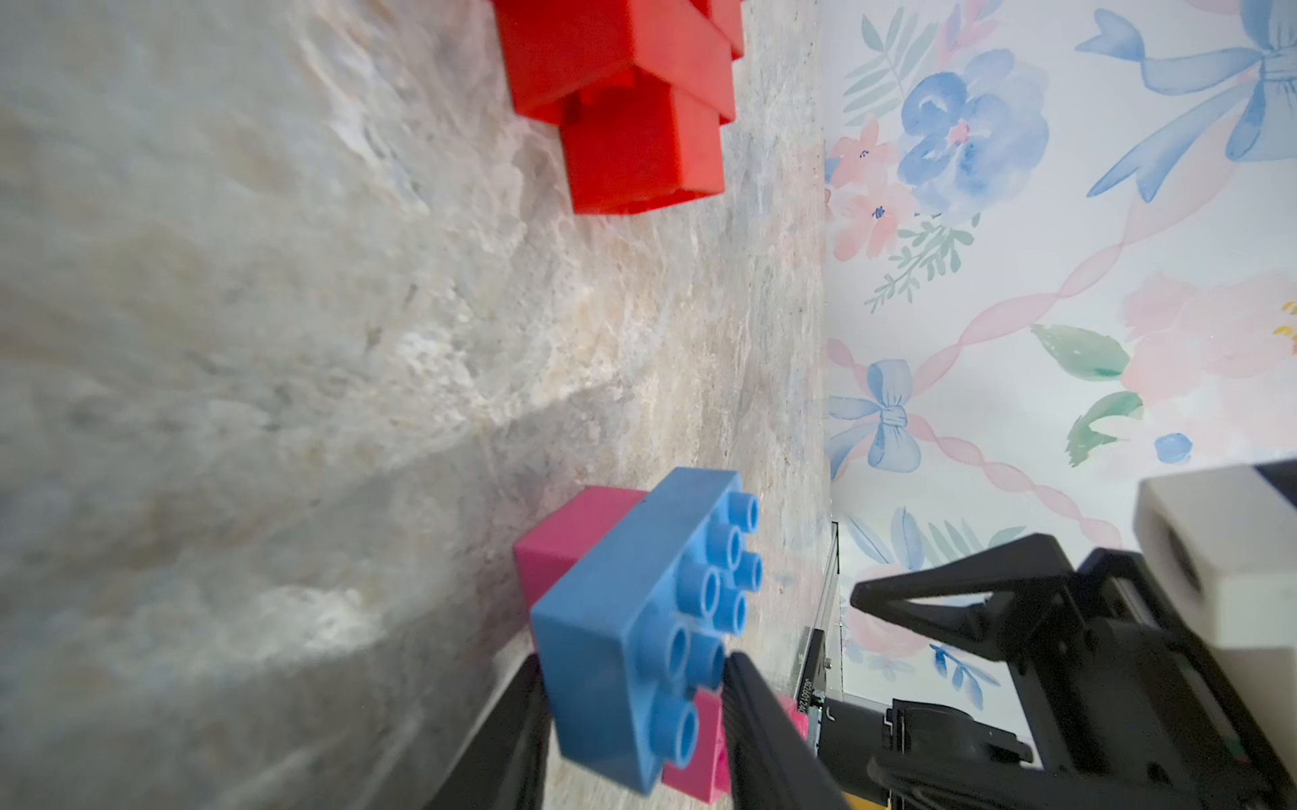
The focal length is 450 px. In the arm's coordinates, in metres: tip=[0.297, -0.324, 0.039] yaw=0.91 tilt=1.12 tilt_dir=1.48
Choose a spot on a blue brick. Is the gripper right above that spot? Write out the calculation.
Blue brick: at (633, 617)
Spot straight below the gripper: (639, 669)
Error right in the image ≈ -0.021 m
Error up in the image ≈ 0.019 m
Image right, in the arm's axes = (cos(yaw), sin(yaw)) = (cos(0.91), sin(0.91)) = (0.614, 0.790)
Image up, in the arm's axes = (-sin(yaw), cos(yaw)) = (-0.790, 0.614)
Move = error right * image right + error up * image up = -0.021 * (0.614, 0.790) + 0.019 * (-0.790, 0.614) = (-0.028, -0.005) m
Goal = tip + move = (0.297, -0.324) + (-0.028, -0.005) = (0.269, -0.329) m
Length of the move = sqrt((-0.028)^2 + (-0.005)^2) = 0.028 m
Lined up (within 0.02 m)? 0.028 >= 0.02, so no
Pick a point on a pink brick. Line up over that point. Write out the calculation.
Pink brick: at (573, 536)
Spot straight below the gripper: (639, 669)
Error right in the image ≈ -0.006 m
Error up in the image ≈ 0.026 m
Image right, in the arm's axes = (cos(yaw), sin(yaw)) = (cos(0.91), sin(0.91)) = (0.614, 0.790)
Image up, in the arm's axes = (-sin(yaw), cos(yaw)) = (-0.790, 0.614)
Move = error right * image right + error up * image up = -0.006 * (0.614, 0.790) + 0.026 * (-0.790, 0.614) = (-0.024, 0.011) m
Goal = tip + move = (0.297, -0.324) + (-0.024, 0.011) = (0.273, -0.313) m
Length of the move = sqrt((-0.024)^2 + 0.011^2) = 0.026 m
Already lined up (within 0.02 m)? 0.026 >= 0.02, so no
